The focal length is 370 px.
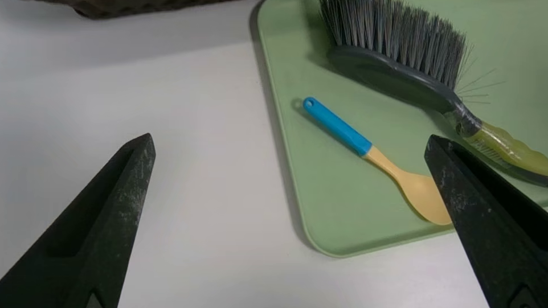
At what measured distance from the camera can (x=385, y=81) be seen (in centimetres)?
35.5

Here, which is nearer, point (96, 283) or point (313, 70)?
point (96, 283)

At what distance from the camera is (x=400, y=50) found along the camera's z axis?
0.344 meters

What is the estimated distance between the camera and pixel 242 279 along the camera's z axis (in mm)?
328

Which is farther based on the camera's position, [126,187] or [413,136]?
[413,136]

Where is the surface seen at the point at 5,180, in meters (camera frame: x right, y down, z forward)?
(-0.243, 0.024, 0.322)

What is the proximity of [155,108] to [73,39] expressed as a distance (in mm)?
109

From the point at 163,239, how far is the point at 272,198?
105mm

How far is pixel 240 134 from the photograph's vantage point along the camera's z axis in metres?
0.355

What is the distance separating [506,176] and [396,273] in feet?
0.506

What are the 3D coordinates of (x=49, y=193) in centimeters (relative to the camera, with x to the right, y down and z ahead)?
(-20.4, 3.6, 32.4)

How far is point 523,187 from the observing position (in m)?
0.375

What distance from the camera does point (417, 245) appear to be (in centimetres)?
35.2

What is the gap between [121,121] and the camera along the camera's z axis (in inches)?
13.57

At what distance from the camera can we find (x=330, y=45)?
0.383m

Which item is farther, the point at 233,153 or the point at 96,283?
the point at 233,153

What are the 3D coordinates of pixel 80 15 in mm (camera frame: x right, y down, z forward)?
(-196, -140, 362)

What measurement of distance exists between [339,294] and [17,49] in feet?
1.265

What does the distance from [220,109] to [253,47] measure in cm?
7.4

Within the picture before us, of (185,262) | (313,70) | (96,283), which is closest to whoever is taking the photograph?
(96,283)

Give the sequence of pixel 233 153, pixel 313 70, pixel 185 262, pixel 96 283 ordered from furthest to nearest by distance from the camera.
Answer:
pixel 313 70
pixel 233 153
pixel 185 262
pixel 96 283

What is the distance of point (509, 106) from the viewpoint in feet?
1.284

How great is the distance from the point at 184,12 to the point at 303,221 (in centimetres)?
24.2
